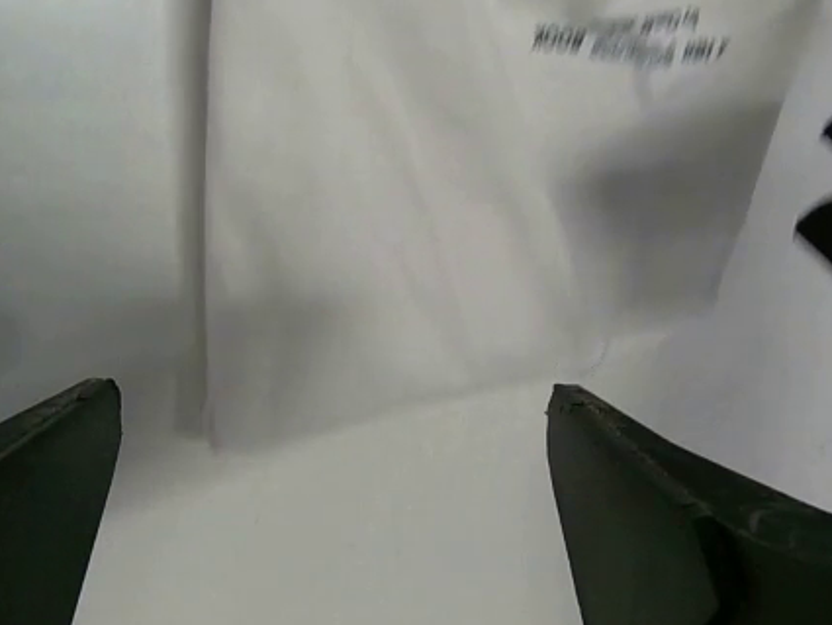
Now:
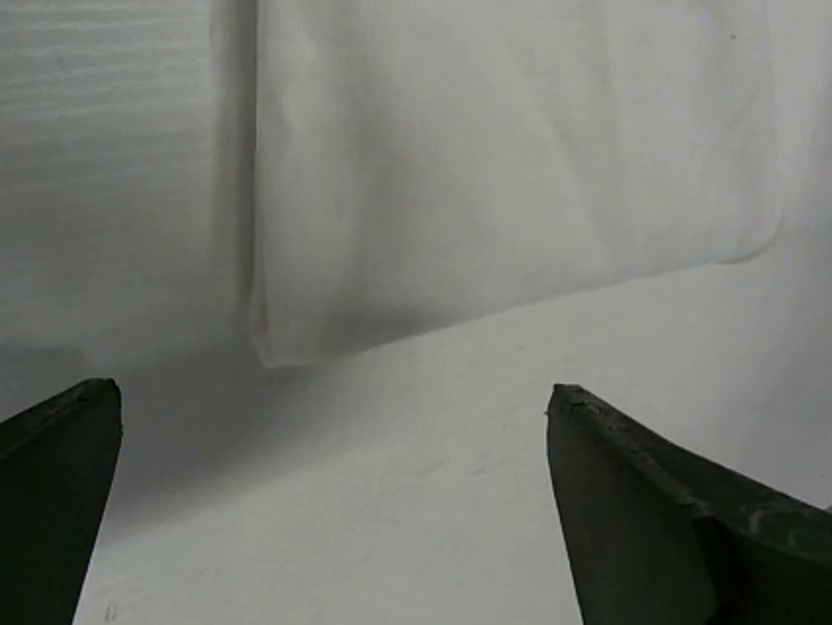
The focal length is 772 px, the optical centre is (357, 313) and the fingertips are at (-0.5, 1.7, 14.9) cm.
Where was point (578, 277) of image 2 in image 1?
[444, 384]
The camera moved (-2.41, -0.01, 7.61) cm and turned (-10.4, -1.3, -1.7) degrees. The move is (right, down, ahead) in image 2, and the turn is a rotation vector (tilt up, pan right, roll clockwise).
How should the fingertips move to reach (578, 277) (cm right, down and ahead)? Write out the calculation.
In image 1: (444, 384)
Lens distortion: small
Corrected for the turn = (444, 384) rotated by (10.4, 1.3, 1.7) degrees = (462, 246)
Disparity in x = 462 - 578 = -116 px
Pixels from centre = 462 - 357 = 105 px
Depth = (focal length * move right - pixels from centre * move ahead) / disparity = (772 * (-2.41) - 105 * 7.61) / (-116) = (-1860.52 - 799.05) / (-116) = -2659.57 / (-116) = 22.9 cm
Right of the camera = (x - centre x) * depth / focal length = (578 - 357) * 22.9 / 772 = 6.6 cm
Down from the camera = (y - centre y) * depth / focal length = (277 - 313) * 22.9 / 772 = -1.1 cm
Offset = (right, down, depth) - fingertips = (6.6, -1.1, 22.9) - (-0.5, 1.7, 14.9) = (7.1, -2.8, 8.0) cm
Is that point where the fingertips would close? no
